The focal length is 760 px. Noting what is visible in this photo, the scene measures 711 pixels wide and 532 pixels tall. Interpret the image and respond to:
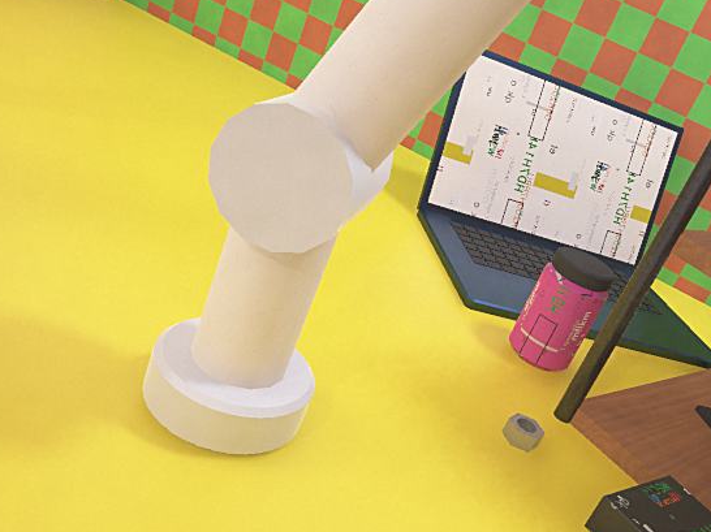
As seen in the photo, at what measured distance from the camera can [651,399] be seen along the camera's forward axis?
667 mm

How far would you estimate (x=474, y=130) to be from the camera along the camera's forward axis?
3.041ft

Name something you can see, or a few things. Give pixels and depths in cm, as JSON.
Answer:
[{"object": "box", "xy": [654, 527], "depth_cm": 46.9}]

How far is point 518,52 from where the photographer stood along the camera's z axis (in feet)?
3.588

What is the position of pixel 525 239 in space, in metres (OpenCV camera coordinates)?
(0.220, -0.034, 0.966)

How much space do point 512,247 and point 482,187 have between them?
86mm

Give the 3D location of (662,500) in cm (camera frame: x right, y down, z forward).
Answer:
(21.0, 16.1, 50.0)

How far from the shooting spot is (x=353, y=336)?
2.011ft

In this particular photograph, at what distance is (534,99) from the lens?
0.940 m

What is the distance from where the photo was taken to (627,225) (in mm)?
1004

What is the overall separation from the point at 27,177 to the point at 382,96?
0.410 metres

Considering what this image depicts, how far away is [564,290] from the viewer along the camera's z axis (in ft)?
2.113

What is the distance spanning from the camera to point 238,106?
3.512 ft
